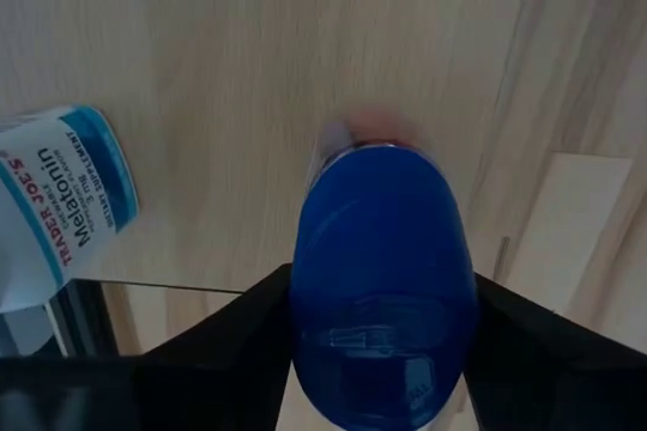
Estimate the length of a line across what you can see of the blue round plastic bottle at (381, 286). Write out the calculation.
Real size ≈ 3.9 cm
Endpoints: (290, 286), (475, 286)
Size in pixels = 475 − 290 = 185 px
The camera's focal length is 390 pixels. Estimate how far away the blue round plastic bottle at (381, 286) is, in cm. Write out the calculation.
Distance = focal length × real size / size in pixels = 390 × 3.9 / 185 = 8.2 cm
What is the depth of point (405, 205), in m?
0.083
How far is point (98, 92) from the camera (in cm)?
13.5
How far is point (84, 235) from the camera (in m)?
0.128
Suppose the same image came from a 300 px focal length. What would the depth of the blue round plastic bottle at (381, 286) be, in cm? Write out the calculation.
Distance = focal length × real size / size in pixels = 300 × 3.9 / 185 = 6.3 cm
